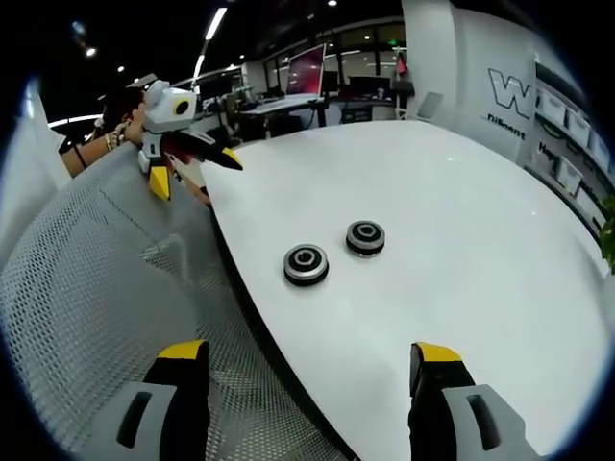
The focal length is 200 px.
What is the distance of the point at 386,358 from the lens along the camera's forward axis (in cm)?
13.5

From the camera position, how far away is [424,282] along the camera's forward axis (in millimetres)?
181

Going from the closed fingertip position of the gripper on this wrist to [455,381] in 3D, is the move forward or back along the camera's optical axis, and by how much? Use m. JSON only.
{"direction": "back", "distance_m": 0.070}

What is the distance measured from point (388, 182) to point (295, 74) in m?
0.758

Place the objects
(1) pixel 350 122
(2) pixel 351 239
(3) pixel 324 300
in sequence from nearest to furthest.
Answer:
(3) pixel 324 300, (2) pixel 351 239, (1) pixel 350 122

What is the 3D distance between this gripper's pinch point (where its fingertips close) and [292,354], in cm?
3.8

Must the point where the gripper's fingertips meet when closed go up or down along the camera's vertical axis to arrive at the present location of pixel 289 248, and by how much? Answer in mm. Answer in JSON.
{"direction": "up", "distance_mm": 57}

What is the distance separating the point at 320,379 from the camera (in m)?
0.129

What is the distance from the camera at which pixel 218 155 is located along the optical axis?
0.913 ft

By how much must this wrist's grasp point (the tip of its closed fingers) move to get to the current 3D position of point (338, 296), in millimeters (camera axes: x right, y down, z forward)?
(22, -14, 56)

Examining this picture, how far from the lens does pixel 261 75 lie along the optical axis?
11.552 feet

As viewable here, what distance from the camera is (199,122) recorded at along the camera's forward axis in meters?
2.822

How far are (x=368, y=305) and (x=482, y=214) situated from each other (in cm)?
28.2

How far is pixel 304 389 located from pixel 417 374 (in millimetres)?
91

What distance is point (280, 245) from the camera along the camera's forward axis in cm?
23.4

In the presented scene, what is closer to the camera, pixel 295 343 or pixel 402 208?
pixel 295 343

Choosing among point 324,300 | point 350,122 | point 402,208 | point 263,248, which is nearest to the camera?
point 324,300

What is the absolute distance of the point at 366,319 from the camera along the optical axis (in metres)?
0.162

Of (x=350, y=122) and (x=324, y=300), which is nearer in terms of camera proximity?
(x=324, y=300)

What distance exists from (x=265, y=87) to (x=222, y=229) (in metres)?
5.260

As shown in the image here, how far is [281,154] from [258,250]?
329mm

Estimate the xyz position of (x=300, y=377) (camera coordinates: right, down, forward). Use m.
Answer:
(-0.007, 0.102, 0.131)

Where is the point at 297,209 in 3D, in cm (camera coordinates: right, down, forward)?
(-1.8, -4.8, 28.1)

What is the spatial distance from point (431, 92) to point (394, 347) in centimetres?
236.0

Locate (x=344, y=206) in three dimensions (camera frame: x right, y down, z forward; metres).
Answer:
(0.048, -0.052, 0.279)

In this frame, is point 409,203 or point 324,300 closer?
point 324,300

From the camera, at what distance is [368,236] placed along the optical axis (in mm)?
204
